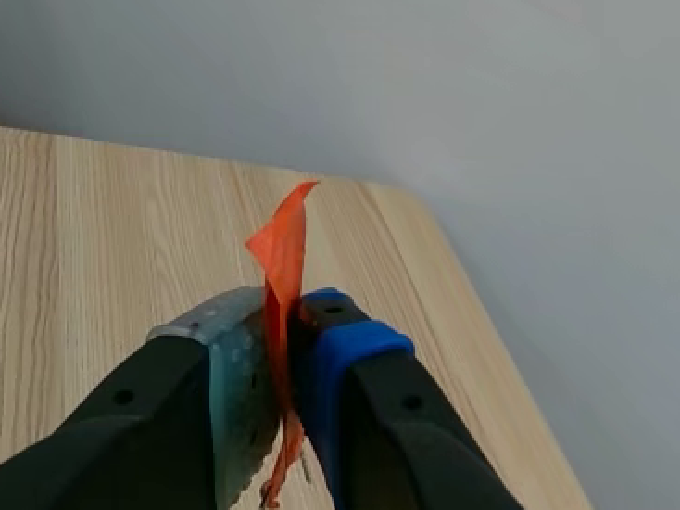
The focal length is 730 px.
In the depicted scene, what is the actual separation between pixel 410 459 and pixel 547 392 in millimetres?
888

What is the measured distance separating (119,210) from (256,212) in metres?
0.130

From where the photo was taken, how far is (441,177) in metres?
0.808

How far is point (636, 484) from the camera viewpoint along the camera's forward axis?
943mm

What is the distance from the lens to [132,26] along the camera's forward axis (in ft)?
2.705

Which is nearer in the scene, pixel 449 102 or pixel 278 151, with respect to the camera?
pixel 449 102

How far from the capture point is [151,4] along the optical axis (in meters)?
0.803

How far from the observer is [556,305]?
33.18 inches

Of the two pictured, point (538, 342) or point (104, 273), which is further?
point (538, 342)

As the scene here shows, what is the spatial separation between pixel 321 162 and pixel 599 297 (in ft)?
1.161

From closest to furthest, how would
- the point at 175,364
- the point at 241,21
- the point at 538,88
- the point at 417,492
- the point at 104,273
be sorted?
the point at 417,492 < the point at 175,364 < the point at 104,273 < the point at 538,88 < the point at 241,21

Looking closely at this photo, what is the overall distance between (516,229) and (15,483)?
0.776 m

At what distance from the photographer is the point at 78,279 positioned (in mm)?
553

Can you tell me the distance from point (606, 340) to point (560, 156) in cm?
23.9

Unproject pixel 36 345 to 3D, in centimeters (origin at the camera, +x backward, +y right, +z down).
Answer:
(-49.4, -20.7, 6.2)

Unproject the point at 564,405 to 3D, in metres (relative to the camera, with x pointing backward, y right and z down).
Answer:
(-0.914, 0.288, 0.193)

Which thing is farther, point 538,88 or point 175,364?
point 538,88

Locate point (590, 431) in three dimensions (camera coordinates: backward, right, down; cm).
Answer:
(-92.3, 32.6, 22.9)

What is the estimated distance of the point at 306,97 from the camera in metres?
0.805

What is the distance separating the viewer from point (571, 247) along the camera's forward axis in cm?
80.1

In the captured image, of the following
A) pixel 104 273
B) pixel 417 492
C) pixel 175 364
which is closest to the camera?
pixel 417 492

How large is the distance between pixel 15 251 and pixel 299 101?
1.201ft

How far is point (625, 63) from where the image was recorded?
0.684 metres
